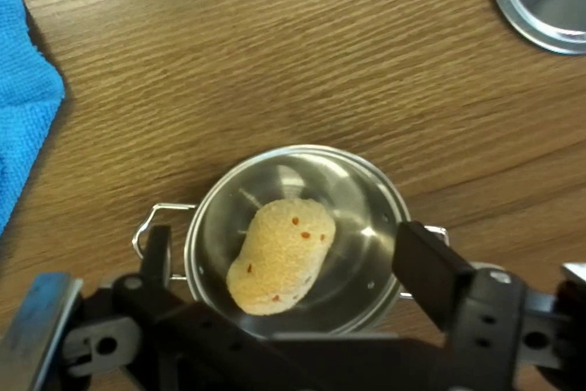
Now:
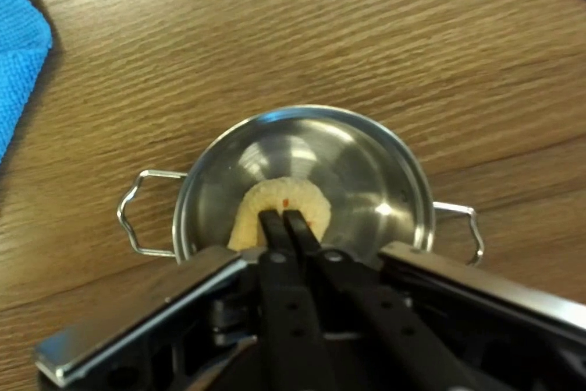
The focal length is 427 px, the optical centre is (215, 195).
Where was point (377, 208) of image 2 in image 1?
[362, 231]
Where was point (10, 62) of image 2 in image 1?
[28, 113]
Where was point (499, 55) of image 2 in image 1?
[461, 93]
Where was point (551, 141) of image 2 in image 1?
[507, 165]
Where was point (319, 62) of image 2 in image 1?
[307, 103]
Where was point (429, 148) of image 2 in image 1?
[404, 174]
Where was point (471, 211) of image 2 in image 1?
[443, 230]
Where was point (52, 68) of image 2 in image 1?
[63, 114]
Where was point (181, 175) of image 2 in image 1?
[189, 206]
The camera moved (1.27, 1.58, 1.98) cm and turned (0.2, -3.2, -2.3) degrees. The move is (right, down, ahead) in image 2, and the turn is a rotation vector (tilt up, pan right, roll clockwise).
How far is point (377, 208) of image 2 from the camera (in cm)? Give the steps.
Same point in image 1: (362, 231)
Lens distortion: small
Without the rotation = (362, 231) rotated by (-0.2, 3.2, 2.3) degrees = (388, 240)
Disparity in y = 240 - 208 = 32 px
Pixels from centre = 240 - 195 = 45 px
Depth = (focal length * move down - pixels from centre * move ahead) / disparity = (427 * 1.58 - 45 * 1.98) / 32 = (674.66 - 89.1) / 32 = 585.56 / 32 = 18.3 cm
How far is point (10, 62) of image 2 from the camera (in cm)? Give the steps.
Same point in image 1: (28, 113)
Lens distortion: small
Without the rotation = (28, 113) rotated by (-0.2, 3.2, 2.3) degrees = (59, 110)
Disparity in x = 59 - 10 = 49 px
Pixels from centre = 59 - 215 = -156 px
Depth = (focal length * move right - pixels from centre * move ahead) / disparity = (427 * 1.27 - (-156) * 1.98) / 49 = (542.29 - (-308.88)) / 49 = 851.17 / 49 = 17.4 cm
